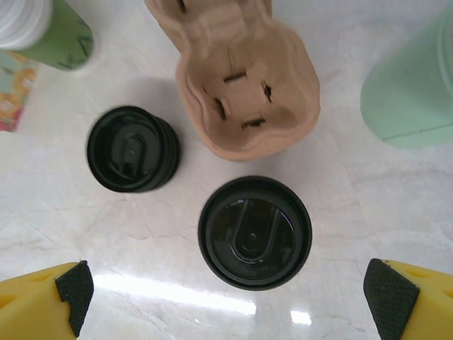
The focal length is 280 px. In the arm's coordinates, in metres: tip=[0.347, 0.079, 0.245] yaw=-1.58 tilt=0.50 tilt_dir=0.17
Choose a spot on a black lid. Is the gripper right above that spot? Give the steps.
Black lid: pixel (255, 224)
Going straight down, the gripper lands at: (242, 223)
Error right in the image ≈ 0.009 m
Error up in the image ≈ -0.001 m
Image right, in the arm's axes = (cos(yaw), sin(yaw)) = (cos(-1.58), sin(-1.58)) = (-0.009, -1.000)
Image up, in the arm's axes = (-sin(yaw), cos(yaw)) = (1.000, -0.009)
Move = error right * image right + error up * image up = 0.009 * (-0.009, -1.000) + (-0.001) * (1.000, -0.009) = (-0.001, -0.009) m
Goal = tip + move = (0.347, 0.079) + (-0.001, -0.009) = (0.346, 0.070) m
Distance to move = sqrt((-0.001)^2 + (-0.009)^2) = 0.009 m
Lined up (within 0.02 m)? 0.009 < 0.02, so yes
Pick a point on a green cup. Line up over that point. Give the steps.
Green cup: pixel (406, 102)
Going straight down, the gripper lands at: (242, 223)
Error right in the image ≈ 0.132 m
Error up in the image ≈ 0.093 m
Image right, in the arm's axes = (cos(yaw), sin(yaw)) = (cos(-1.58), sin(-1.58)) = (-0.009, -1.000)
Image up, in the arm's axes = (-sin(yaw), cos(yaw)) = (1.000, -0.009)
Move = error right * image right + error up * image up = 0.132 * (-0.009, -1.000) + 0.093 * (1.000, -0.009) = (0.092, -0.133) m
Goal = tip + move = (0.347, 0.079) + (0.092, -0.133) = (0.439, -0.054) m
Distance to move = sqrt(0.092^2 + (-0.133)^2) = 0.162 m
Already lined up (within 0.02 m)? 0.162 >= 0.02, so no
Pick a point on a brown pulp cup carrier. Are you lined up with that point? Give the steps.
Brown pulp cup carrier: pixel (248, 81)
Going straight down, the gripper lands at: (242, 223)
Error right in the image ≈ 0.005 m
Error up in the image ≈ 0.125 m
Image right, in the arm's axes = (cos(yaw), sin(yaw)) = (cos(-1.58), sin(-1.58)) = (-0.009, -1.000)
Image up, in the arm's axes = (-sin(yaw), cos(yaw)) = (1.000, -0.009)
Move = error right * image right + error up * image up = 0.005 * (-0.009, -1.000) + 0.125 * (1.000, -0.009) = (0.125, -0.006) m
Goal = tip + move = (0.347, 0.079) + (0.125, -0.006) = (0.472, 0.073) m
Distance to move = sqrt(0.125^2 + (-0.006)^2) = 0.125 m
Lined up (within 0.02 m)? 0.125 >= 0.02, so no
